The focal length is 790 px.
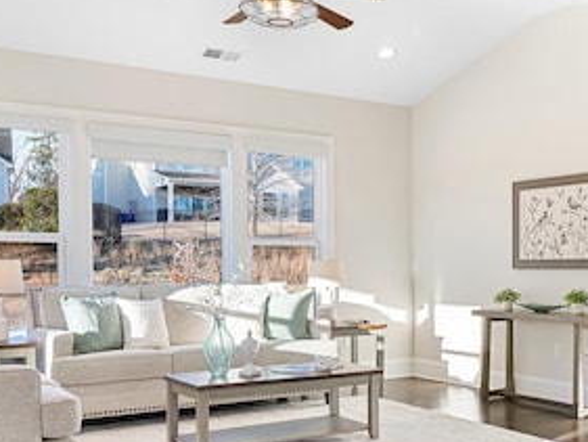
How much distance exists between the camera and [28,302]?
21.3 feet

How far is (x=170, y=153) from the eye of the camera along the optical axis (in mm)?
7098

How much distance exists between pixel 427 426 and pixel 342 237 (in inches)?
106

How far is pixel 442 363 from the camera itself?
7.50 meters

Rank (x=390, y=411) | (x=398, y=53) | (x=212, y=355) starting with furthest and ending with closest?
1. (x=398, y=53)
2. (x=390, y=411)
3. (x=212, y=355)

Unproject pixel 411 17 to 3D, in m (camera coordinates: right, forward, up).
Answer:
(0.96, 6.49, 1.65)

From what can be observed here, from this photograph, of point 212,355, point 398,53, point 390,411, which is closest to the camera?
point 212,355

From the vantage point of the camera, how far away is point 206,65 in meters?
7.03

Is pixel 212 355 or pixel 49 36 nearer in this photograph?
pixel 212 355

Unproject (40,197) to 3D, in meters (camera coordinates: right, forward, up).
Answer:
(-1.96, 6.67, 0.17)

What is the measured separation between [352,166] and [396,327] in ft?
5.48

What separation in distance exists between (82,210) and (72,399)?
10.2ft

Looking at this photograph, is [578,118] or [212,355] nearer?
[212,355]

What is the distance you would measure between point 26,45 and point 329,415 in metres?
3.62

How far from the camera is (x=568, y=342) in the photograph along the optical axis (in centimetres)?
618

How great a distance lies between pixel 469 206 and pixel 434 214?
1.76 feet

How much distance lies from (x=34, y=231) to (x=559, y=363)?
4327 mm

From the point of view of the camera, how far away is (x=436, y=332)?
764 centimetres

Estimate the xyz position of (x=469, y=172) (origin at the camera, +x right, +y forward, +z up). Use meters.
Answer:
(1.66, 7.37, 0.46)

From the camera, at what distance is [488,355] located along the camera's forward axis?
6.44 m

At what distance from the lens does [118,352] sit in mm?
5816

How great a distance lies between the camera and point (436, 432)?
5.15 meters

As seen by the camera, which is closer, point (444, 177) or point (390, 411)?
point (390, 411)
